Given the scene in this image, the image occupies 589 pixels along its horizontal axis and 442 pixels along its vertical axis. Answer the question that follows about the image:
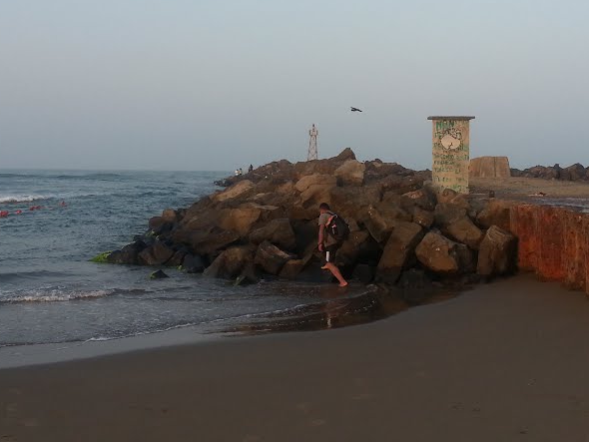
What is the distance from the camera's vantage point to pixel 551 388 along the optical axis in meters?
6.90

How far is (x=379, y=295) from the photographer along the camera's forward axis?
532 inches

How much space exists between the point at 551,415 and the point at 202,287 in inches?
391

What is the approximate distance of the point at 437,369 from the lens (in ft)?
25.7

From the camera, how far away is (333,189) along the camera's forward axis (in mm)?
17734

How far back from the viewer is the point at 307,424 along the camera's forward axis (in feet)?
20.7

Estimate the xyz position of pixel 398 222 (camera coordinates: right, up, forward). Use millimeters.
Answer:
(2104, -38, 15403)

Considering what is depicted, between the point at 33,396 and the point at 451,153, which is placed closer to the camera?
the point at 33,396

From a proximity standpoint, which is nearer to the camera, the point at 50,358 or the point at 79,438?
the point at 79,438

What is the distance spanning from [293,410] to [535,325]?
4000 mm

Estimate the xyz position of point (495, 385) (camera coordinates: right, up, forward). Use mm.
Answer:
(1856, -1514, 7115)

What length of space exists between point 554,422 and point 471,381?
52.5 inches

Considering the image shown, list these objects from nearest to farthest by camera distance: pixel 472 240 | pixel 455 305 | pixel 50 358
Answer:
1. pixel 50 358
2. pixel 455 305
3. pixel 472 240

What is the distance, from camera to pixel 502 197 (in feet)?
64.6

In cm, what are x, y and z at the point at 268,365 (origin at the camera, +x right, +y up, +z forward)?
(-28, -154, 833)

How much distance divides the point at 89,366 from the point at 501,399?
4434 millimetres

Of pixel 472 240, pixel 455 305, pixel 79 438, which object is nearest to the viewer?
pixel 79 438

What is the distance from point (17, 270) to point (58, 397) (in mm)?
10816

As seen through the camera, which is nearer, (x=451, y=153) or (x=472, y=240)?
(x=472, y=240)

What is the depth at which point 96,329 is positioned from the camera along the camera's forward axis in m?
11.3

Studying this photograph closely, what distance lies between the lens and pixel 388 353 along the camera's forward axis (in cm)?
868

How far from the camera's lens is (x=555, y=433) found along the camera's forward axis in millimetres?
5773

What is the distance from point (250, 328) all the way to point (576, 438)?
5.94m
